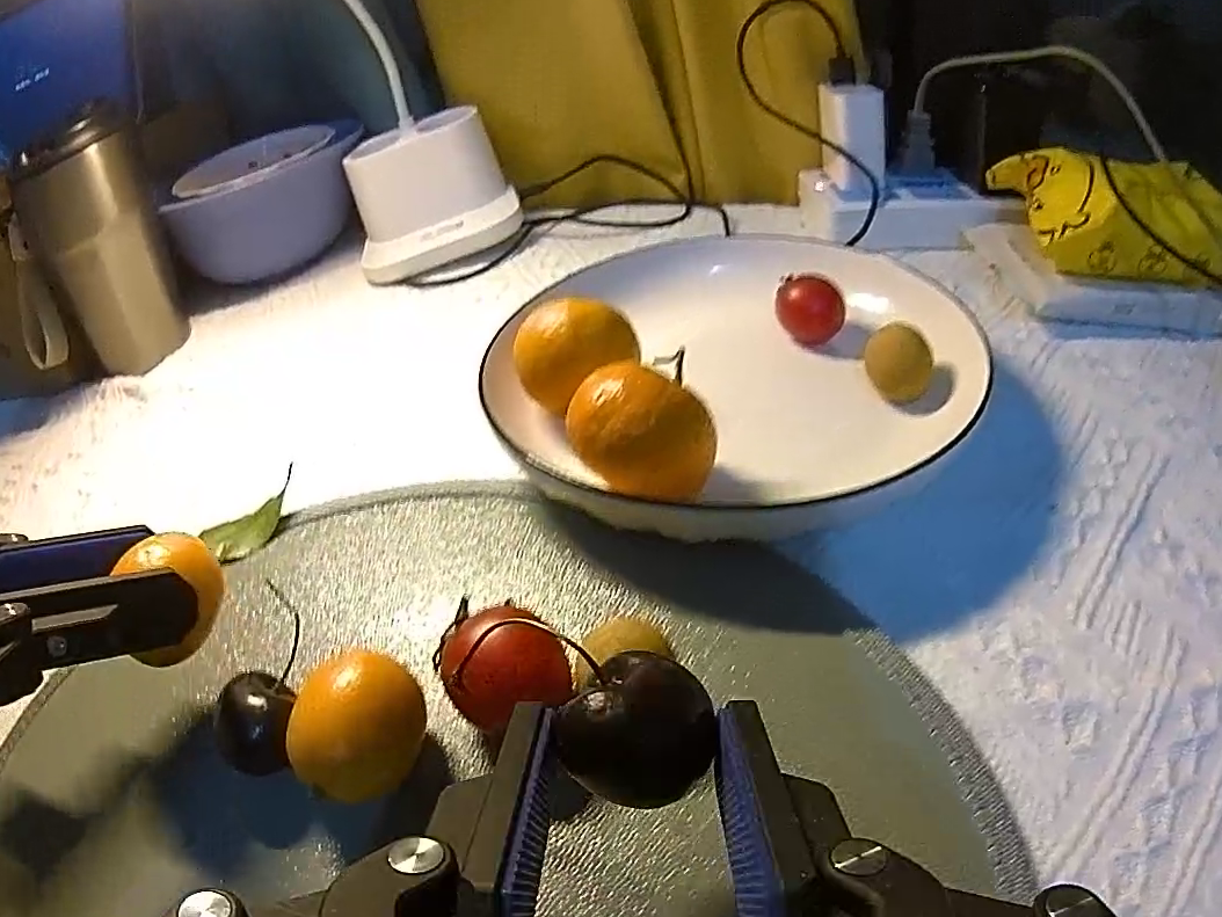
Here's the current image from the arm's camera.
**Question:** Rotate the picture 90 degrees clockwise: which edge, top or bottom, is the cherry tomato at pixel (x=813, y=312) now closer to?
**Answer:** Bottom

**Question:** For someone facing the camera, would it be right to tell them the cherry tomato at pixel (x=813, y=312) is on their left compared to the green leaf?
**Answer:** Yes

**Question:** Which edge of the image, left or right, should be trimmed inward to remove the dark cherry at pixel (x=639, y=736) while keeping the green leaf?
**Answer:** Right

